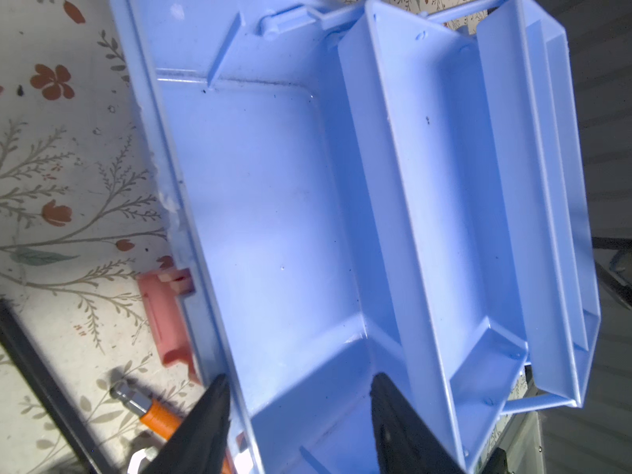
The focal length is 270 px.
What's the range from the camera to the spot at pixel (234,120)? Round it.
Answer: 15 cm.
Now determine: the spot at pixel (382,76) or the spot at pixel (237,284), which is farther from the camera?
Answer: The spot at pixel (237,284).
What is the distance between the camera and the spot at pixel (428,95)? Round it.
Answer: 16 cm.
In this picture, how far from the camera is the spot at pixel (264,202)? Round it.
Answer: 16 cm.
